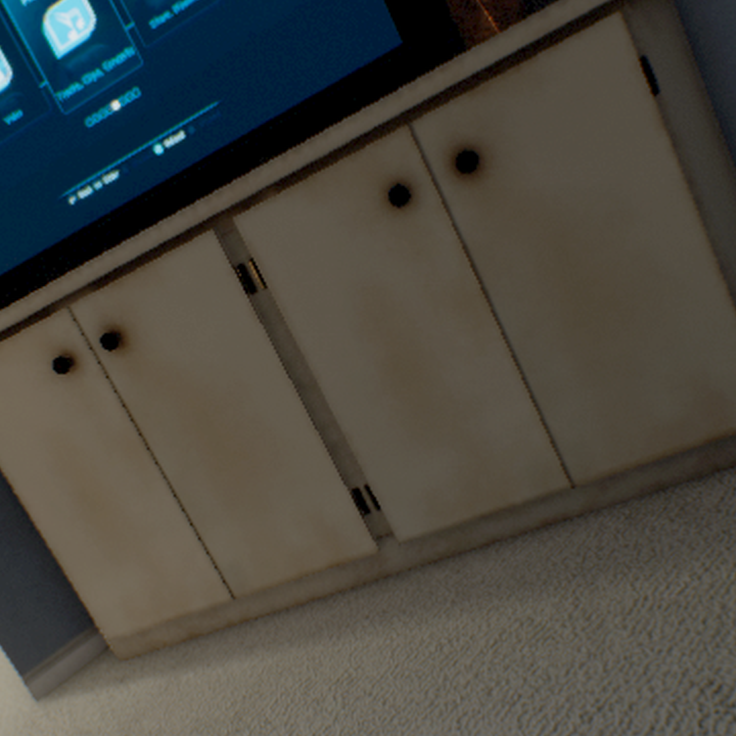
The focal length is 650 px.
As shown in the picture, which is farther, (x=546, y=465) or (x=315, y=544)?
(x=315, y=544)

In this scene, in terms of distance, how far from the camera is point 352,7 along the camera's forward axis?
1283mm

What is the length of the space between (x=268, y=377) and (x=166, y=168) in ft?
1.71

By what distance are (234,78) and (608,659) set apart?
1.28 meters

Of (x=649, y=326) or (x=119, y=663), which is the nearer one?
(x=649, y=326)

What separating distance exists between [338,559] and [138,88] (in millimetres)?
1141

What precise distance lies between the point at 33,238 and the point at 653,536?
1.48 m

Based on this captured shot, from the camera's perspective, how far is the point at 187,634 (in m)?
1.66

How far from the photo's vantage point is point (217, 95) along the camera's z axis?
53.4 inches

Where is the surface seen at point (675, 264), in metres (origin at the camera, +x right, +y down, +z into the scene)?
(0.56, -0.19, 1.25)

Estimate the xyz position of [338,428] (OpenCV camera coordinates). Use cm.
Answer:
(-7, 13, 144)

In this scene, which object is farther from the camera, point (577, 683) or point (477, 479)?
point (477, 479)

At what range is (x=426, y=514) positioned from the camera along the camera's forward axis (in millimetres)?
1459

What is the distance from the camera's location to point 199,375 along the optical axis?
1.42m

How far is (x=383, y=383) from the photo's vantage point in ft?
4.52

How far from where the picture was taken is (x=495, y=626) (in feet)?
4.05

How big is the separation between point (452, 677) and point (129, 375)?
90 centimetres

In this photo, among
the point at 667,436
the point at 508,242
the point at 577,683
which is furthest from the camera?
the point at 667,436

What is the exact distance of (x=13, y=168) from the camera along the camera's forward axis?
1.45m

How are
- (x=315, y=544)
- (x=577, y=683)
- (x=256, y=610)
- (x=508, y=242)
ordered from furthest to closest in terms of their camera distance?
(x=256, y=610) > (x=315, y=544) > (x=508, y=242) > (x=577, y=683)

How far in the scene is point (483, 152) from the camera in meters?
1.22

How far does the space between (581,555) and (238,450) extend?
0.74 m

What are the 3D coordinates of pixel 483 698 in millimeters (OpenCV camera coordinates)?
(180, 530, 1092)
